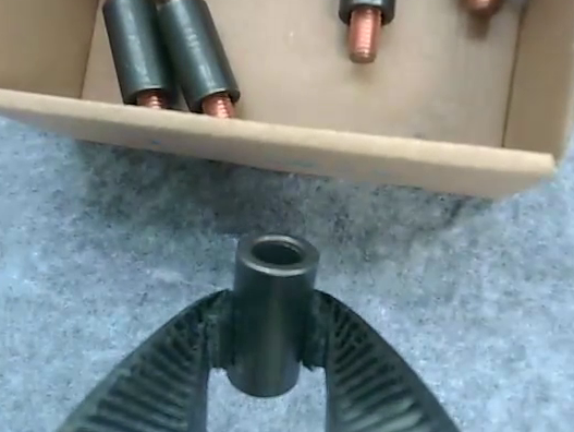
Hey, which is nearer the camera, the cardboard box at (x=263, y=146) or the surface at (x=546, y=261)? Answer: The cardboard box at (x=263, y=146) is closer to the camera.
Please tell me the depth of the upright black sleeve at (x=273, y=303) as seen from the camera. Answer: The camera is 108 mm from the upright black sleeve at (x=273, y=303).
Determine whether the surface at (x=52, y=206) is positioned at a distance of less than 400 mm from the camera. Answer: yes
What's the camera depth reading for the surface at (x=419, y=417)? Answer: Its depth is about 83 mm.
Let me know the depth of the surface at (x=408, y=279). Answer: The camera is 161 mm from the surface at (x=408, y=279).
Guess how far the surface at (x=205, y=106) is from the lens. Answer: About 160 mm.
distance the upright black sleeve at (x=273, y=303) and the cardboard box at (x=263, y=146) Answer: Somewhere around 41 mm.
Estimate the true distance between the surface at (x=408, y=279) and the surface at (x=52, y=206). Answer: Just about 131 mm.
